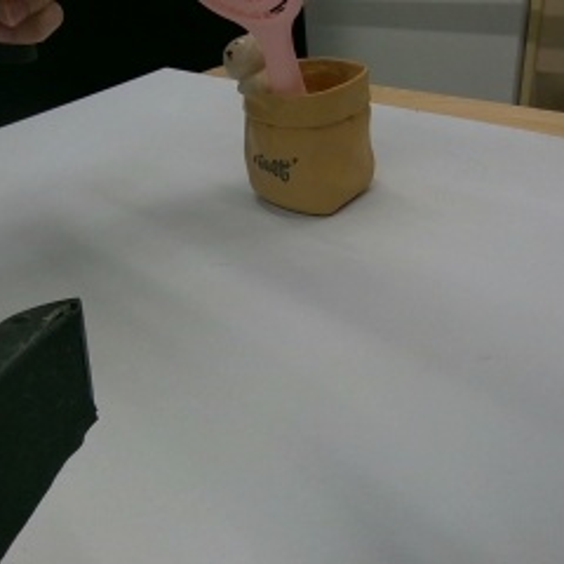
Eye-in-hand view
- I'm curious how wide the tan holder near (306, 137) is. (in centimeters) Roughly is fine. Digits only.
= 8
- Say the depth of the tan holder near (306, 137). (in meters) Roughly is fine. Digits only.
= 0.29
